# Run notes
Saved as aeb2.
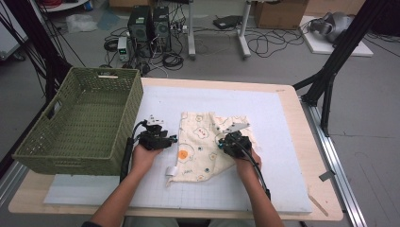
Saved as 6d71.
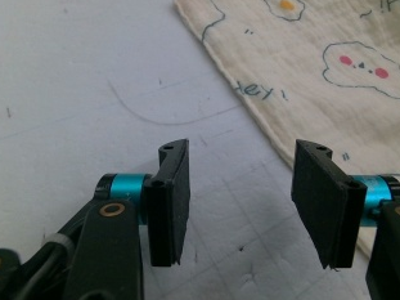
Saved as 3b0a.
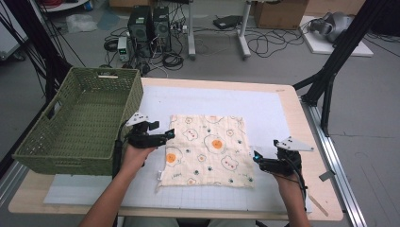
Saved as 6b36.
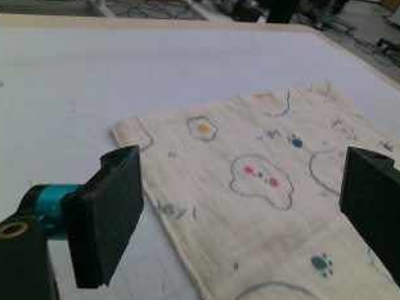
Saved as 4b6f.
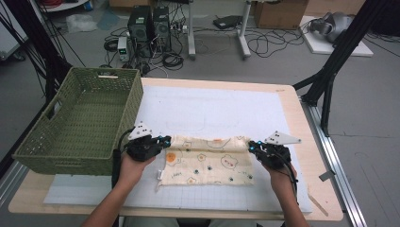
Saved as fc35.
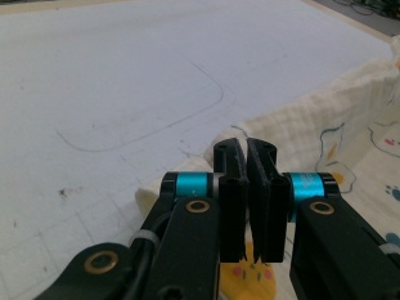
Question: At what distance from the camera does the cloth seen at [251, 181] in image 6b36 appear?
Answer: It's about 21.3cm away.

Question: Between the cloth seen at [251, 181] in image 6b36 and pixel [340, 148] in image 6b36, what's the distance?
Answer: About 12.5cm apart.

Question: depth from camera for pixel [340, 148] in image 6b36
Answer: Maybe 27.7cm.

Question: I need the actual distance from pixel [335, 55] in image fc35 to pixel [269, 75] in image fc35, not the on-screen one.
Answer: Just about 13.3cm.

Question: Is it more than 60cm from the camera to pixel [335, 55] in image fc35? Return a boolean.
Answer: False

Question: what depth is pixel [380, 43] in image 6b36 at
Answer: 308.7cm from the camera.

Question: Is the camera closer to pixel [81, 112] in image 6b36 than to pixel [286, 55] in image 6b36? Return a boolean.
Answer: True

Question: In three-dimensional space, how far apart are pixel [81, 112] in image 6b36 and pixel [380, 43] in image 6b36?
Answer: My estimate is 379.2cm.

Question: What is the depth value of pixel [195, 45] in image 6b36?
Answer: Looks like 35.7cm.

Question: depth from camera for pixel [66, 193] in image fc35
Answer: Close to 16.9cm.

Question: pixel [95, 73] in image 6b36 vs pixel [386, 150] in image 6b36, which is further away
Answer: Pixel [386, 150] in image 6b36 is the farther one.

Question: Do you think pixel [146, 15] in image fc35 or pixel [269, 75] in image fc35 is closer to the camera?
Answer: Pixel [269, 75] in image fc35 is closest.

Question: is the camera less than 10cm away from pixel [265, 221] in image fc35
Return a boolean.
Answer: True

